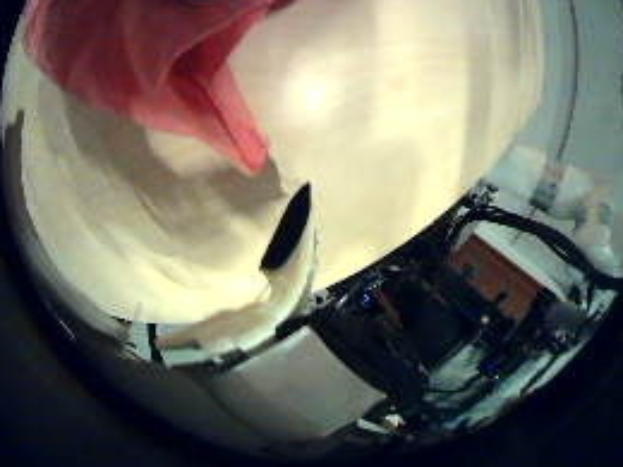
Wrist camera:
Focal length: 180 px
Between pixel (197, 250) and pixel (386, 106), which is at greater depth? pixel (197, 250)
How far is pixel (231, 207) away from pixel (425, 137)? Answer in inches. 4.7
So which is further, pixel (286, 20) or pixel (269, 231)? pixel (269, 231)
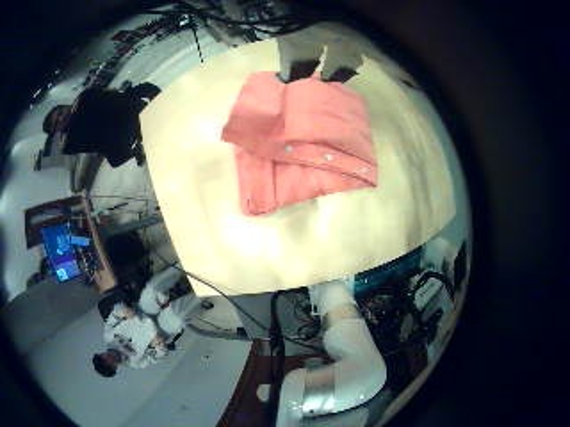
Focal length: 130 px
Between pixel (268, 324) and pixel (257, 187), which is at greater depth? pixel (268, 324)
How far is pixel (257, 187) away from pixel (330, 155)? Answer in inches. 5.9
So which is further, pixel (330, 155) or pixel (159, 136)? pixel (159, 136)
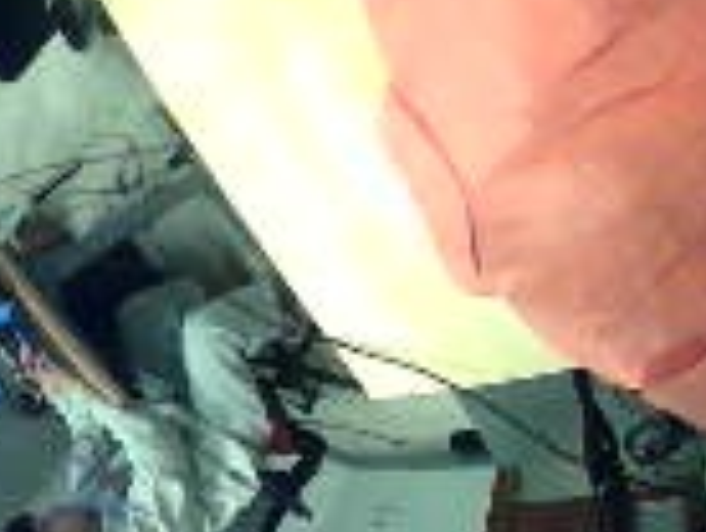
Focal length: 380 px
Between pixel (135, 28) and pixel (58, 422), which is at greater depth? pixel (58, 422)
How far is pixel (196, 381) away from pixel (38, 115)? Answer in inches. 71.3
So which is further, pixel (196, 381) or pixel (294, 437)? pixel (294, 437)
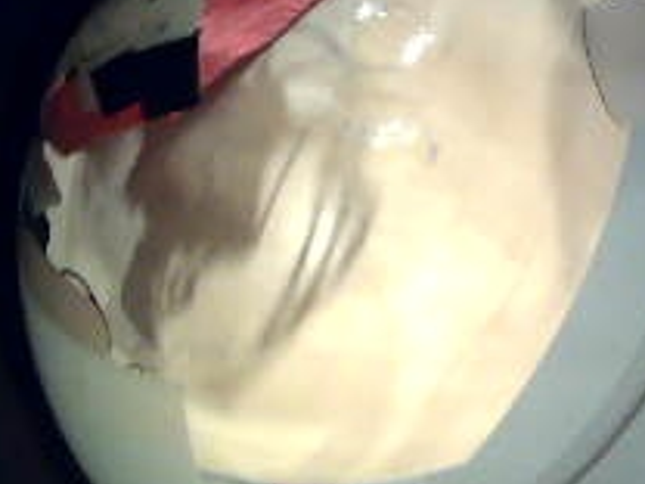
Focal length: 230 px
Between pixel (556, 349) and pixel (308, 51), which is at greater depth? pixel (556, 349)
How far is pixel (283, 293) away from pixel (584, 432)? Answer in inches. 32.8
So which is further, pixel (423, 234) or pixel (448, 395)? pixel (448, 395)
